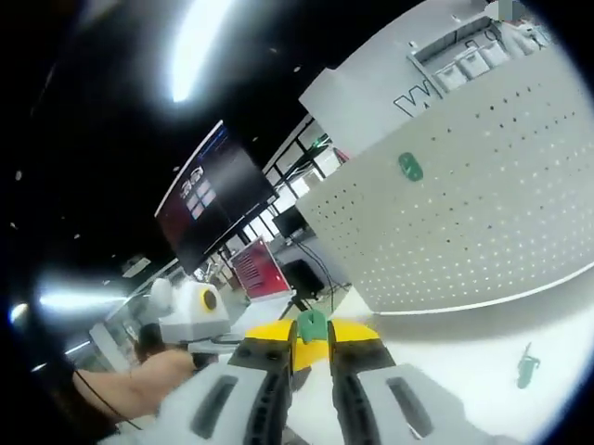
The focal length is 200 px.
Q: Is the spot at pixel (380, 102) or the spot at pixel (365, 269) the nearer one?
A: The spot at pixel (365, 269).
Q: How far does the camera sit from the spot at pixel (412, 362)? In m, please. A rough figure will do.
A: About 0.3 meters.
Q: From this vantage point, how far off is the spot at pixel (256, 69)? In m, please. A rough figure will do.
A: About 1.7 meters.
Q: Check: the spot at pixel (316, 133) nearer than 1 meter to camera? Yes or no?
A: No.
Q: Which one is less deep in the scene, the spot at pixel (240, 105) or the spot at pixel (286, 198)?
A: The spot at pixel (240, 105).
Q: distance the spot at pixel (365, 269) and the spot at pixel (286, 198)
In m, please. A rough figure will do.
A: About 4.9 meters.
